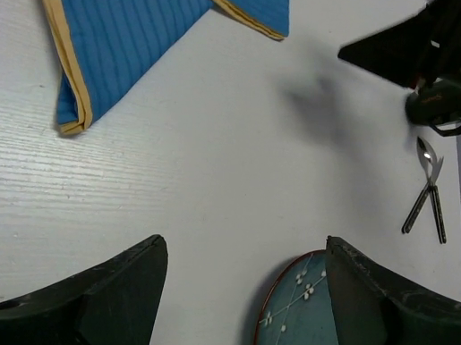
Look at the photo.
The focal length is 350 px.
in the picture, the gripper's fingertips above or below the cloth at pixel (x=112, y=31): below
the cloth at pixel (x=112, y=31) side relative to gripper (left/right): left
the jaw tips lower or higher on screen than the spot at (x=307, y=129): lower
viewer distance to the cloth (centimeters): 29.7
